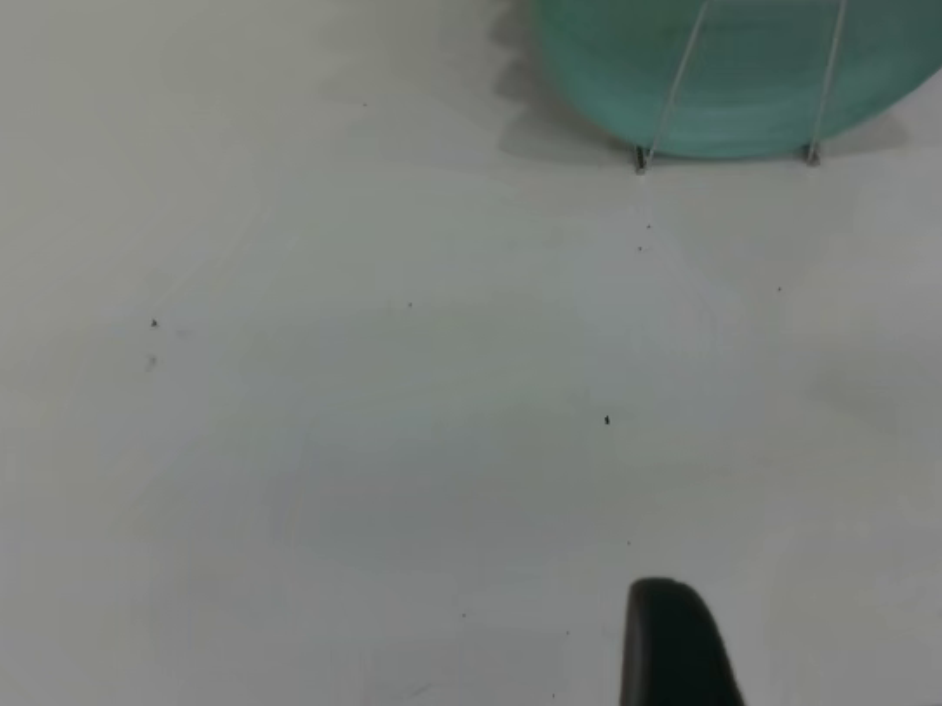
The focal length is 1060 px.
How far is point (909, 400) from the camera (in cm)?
47.5
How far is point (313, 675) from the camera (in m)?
0.432
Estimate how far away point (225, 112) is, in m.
0.563
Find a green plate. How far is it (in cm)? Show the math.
Pixel: (605, 54)
Edges: (546, 75), (930, 75)
Apparent span = 930 - 546 = 384 px
Real span ≈ 17.2 cm
Depth = focal length * real span / apparent span = 1060 * 17.2 / 384 = 47.5 cm
